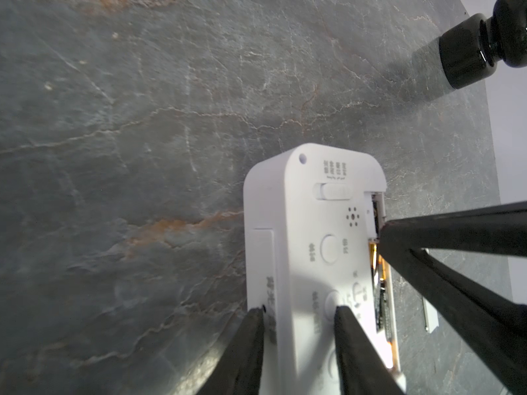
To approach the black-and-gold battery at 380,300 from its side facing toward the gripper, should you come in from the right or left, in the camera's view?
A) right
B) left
B
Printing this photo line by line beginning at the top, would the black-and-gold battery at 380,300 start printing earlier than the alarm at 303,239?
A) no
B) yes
A
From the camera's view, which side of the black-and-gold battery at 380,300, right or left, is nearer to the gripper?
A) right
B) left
B
